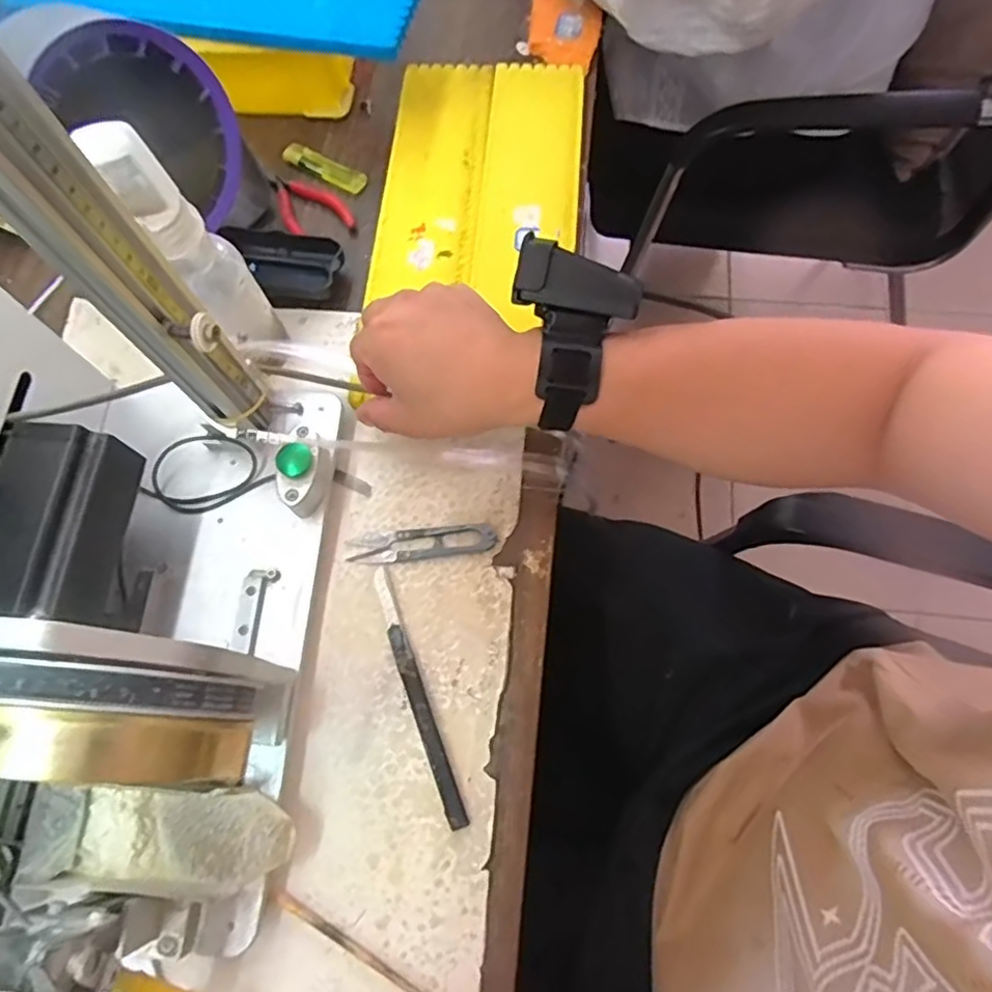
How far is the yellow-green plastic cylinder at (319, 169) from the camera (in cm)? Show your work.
Edges: (283, 150), (365, 188)
Actual size across the line of sight ≈ 7.9 cm
Apparent size = sqrt((365 - 283)^2 + (188 - 150)^2) = 90 px
Focal length ≈ 630 px
Distance from the camera = focal length * actual size / apparent size = 630 * 7.9 / 90 = 55.3 cm
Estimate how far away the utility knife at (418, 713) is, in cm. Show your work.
Edges: (376, 568), (461, 829)
Actual size across the line of sight ≈ 17.7 cm
Apparent size = sqrt((461 - 376)^2 + (829 - 568)^2) = 274 px
Distance from the camera = focal length * actual size / apparent size = 630 * 17.7 / 274 = 40.7 cm
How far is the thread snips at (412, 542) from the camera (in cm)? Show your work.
Edges: (349, 555), (498, 536)
Actual size across the line of sight ≈ 10.4 cm
Apparent size = sqrt((498 - 349)^2 + (555 - 536)^2) = 150 px
Distance from the camera = focal length * actual size / apparent size = 630 * 10.4 / 150 = 43.7 cm
